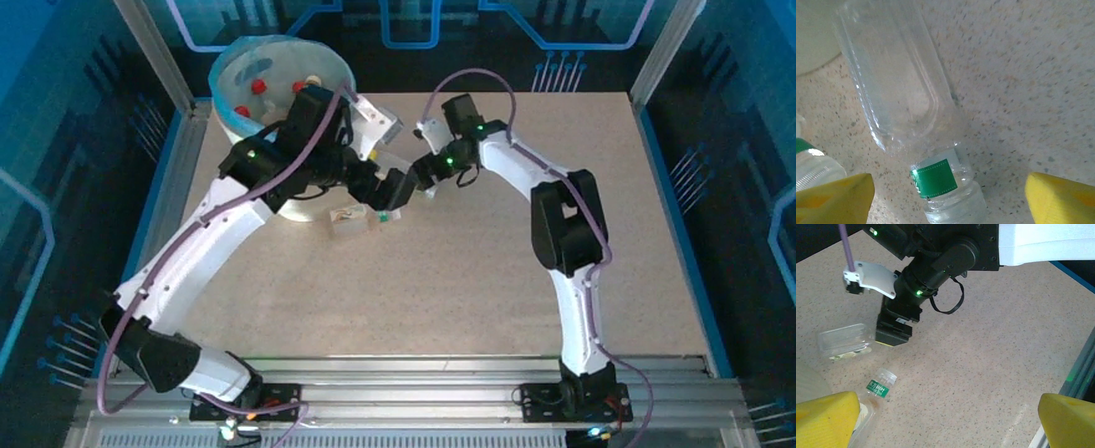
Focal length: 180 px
1. Estimate the depth separation of the surface at column 906, row 262 relative to the surface at column 856, row 325. Tell me briefly.
Close to 6.0 inches.
2. Tell me which of the surface at column 1070, row 340 and the surface at column 798, row 352 sits nearer to the lens. Answer in a sentence.
The surface at column 798, row 352 is nearer the lens.
3. What distance separates the surface at column 853, row 375 from the camera? Tell me briefly.
14.9 inches.
4. Looking at this photo, what's the depth of the surface at column 926, row 271? Answer in a sentence.
Its depth is about 9.6 inches.
5. Camera distance of the surface at column 1067, row 342? Answer in a sentence.
It's 19.2 inches away.
